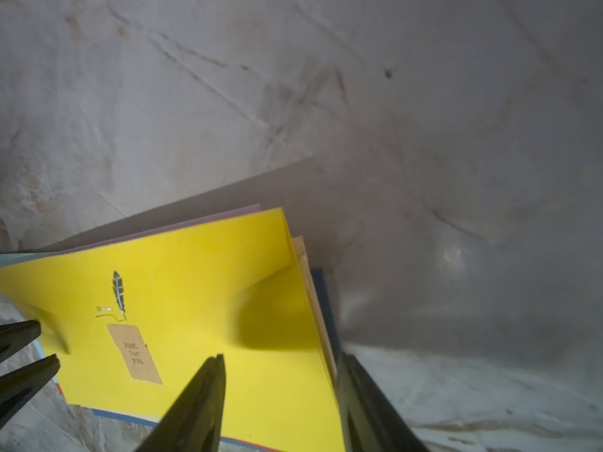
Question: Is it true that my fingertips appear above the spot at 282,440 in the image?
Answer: Yes.

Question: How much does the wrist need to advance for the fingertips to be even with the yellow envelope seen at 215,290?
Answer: That'd be 1.6 centimetres.

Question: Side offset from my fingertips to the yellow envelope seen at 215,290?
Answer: My estimate is 2.7 centimetres to the left.

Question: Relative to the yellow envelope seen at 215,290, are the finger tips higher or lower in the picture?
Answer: The finger tips are lower in the picture.

